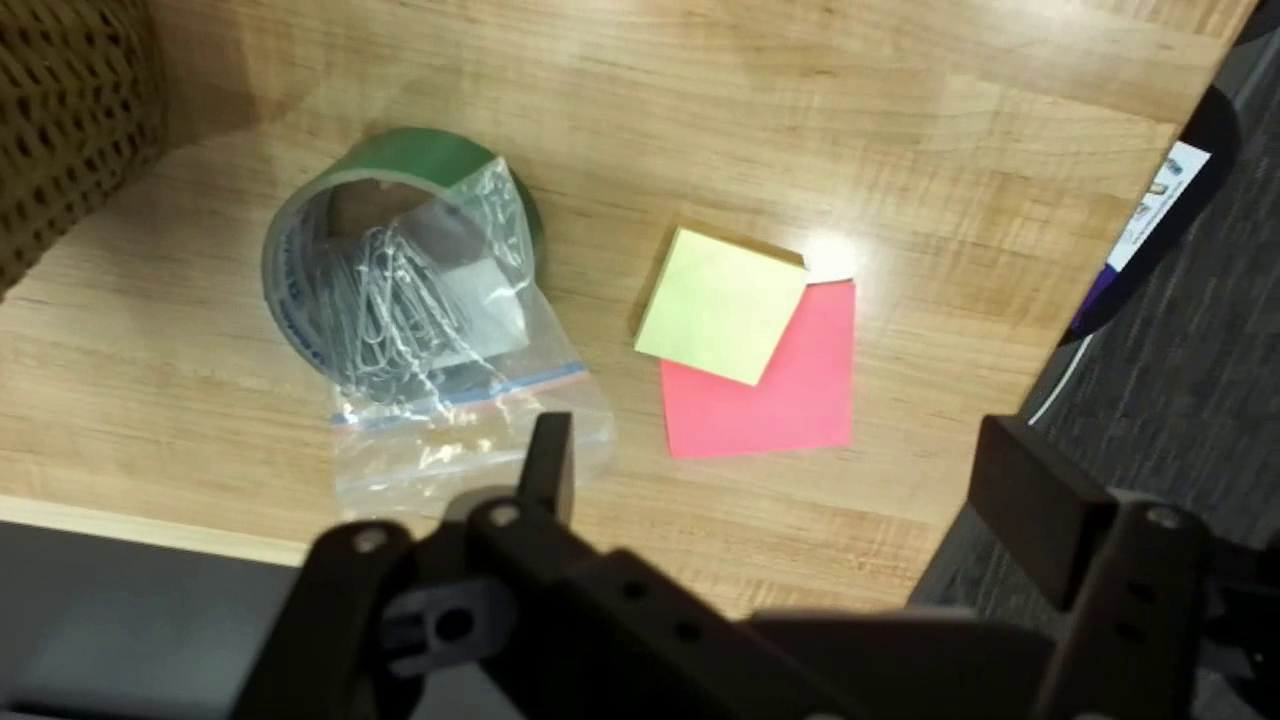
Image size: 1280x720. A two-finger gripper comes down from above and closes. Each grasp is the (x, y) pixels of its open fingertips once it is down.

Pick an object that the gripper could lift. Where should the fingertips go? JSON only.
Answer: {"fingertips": [[626, 270], [806, 330]]}

